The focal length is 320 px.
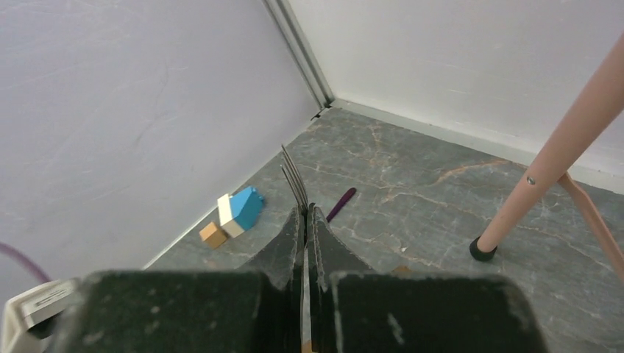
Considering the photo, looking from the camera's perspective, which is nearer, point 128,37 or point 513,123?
point 513,123

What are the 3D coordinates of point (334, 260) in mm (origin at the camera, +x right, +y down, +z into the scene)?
(6, 22, 85)

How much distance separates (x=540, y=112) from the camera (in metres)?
0.31

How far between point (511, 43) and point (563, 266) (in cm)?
20.0

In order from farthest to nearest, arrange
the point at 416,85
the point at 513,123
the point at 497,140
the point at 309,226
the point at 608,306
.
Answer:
the point at 416,85, the point at 497,140, the point at 513,123, the point at 608,306, the point at 309,226

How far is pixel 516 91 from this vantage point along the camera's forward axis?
317 mm

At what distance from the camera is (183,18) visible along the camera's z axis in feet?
1.57

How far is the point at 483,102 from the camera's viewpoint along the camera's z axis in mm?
358

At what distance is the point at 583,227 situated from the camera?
0.877ft

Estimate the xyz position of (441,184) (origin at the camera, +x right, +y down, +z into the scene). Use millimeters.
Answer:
(149, 8, 363)

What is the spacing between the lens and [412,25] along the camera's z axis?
362 millimetres

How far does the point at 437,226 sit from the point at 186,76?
435mm

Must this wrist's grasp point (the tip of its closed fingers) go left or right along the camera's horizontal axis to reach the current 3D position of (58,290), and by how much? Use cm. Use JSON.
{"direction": "left", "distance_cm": 20.5}

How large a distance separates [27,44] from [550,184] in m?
0.56

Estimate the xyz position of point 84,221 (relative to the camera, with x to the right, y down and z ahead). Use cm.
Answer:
(-36.3, 7.1, 50.8)

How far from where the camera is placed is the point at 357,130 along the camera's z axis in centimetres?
50.4

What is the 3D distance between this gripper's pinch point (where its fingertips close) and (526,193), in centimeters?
11.5

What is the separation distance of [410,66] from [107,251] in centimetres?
56.6

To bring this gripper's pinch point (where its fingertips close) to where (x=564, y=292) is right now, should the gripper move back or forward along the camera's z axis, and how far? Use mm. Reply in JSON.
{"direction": "forward", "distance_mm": 94}

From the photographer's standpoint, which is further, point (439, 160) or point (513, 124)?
point (439, 160)

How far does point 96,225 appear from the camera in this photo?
0.52 m

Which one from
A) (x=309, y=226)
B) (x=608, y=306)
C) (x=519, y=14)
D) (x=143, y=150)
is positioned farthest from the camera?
(x=143, y=150)

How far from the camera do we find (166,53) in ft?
1.59

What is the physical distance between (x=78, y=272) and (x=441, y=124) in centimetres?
62.2

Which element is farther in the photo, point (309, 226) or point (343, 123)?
point (343, 123)

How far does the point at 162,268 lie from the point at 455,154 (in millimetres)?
448

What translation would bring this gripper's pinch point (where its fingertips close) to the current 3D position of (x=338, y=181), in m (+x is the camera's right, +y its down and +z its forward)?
(0.040, -0.012, 0.295)
